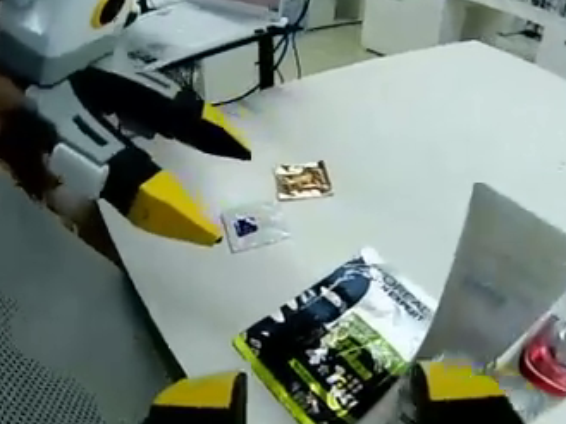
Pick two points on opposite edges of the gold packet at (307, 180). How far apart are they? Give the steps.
Actual size ≈ 6.2 cm
Edges: (278, 183), (330, 178)
Size in pixels = √((330 - 278)² + (183 - 178)²) = 52 px
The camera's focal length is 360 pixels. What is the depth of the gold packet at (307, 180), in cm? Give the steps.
Depth = focal length · actual size / size in pixels = 360 · 6.2 / 52 = 42.9 cm
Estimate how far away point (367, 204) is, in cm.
40.6
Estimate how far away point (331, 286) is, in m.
0.32
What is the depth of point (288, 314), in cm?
29.3
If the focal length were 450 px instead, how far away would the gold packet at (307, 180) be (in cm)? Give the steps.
Depth = focal length · actual size / size in pixels = 450 · 6.2 / 52 = 53.7 cm
